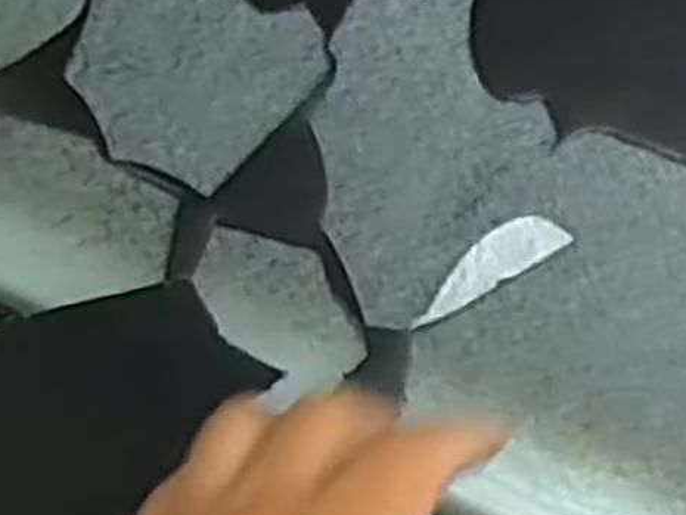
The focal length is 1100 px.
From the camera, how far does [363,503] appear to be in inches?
10.47

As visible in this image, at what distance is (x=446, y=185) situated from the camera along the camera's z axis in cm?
42.1

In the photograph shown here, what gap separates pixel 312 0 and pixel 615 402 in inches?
8.23

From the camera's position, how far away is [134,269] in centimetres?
40.9

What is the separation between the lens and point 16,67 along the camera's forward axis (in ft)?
1.477

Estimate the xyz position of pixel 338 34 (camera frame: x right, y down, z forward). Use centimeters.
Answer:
(-0.2, -9.3, 45.1)

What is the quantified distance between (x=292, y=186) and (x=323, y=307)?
50mm

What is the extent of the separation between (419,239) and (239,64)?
108 millimetres

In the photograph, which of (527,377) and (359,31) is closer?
(527,377)

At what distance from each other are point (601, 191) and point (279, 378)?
0.461 ft

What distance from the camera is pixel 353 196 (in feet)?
1.377

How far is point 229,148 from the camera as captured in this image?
43.0 cm

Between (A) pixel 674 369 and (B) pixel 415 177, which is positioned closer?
(A) pixel 674 369

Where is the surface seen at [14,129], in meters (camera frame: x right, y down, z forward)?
(-0.130, -0.051, 0.438)

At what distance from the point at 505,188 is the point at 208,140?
11.7 cm

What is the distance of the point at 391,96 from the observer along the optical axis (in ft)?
1.439

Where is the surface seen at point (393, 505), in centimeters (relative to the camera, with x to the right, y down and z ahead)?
(1.2, 5.9, 26.8)

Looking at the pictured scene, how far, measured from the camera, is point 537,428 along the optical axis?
377mm

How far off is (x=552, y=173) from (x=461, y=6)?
8.6cm

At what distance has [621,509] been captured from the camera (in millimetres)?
365
